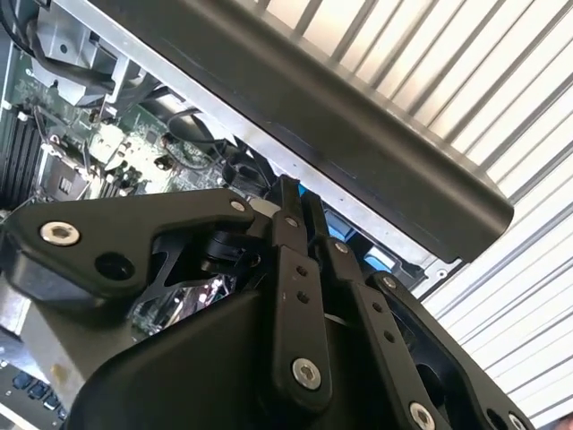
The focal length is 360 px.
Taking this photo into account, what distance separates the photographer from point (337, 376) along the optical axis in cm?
7.6

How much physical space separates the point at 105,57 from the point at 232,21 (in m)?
0.152

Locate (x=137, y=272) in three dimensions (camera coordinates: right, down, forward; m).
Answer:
(-0.029, 0.012, 0.071)

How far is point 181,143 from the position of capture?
14.00 inches

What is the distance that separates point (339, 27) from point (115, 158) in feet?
0.875

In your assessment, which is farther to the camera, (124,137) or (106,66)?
(124,137)

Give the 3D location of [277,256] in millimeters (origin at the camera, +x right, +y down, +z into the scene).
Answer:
(-2, 12, 98)

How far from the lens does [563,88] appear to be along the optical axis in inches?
10.42

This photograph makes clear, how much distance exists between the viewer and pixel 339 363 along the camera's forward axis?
0.263ft

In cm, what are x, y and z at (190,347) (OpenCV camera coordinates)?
(-1.8, 2.5, 6.7)

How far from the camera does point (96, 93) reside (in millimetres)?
282

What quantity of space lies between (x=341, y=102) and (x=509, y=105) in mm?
198

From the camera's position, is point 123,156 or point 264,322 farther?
point 123,156

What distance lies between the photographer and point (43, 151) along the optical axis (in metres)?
0.409

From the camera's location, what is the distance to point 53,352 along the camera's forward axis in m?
0.063

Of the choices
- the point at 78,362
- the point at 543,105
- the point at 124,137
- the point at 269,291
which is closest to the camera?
the point at 78,362

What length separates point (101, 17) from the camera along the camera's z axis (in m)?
0.171

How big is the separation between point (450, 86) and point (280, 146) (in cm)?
18.9

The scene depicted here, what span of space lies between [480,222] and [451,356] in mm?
87

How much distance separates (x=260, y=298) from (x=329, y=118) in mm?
100

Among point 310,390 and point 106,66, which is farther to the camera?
point 106,66

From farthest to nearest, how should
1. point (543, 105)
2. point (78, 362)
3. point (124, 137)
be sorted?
point (124, 137)
point (543, 105)
point (78, 362)

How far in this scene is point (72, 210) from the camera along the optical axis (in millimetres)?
76
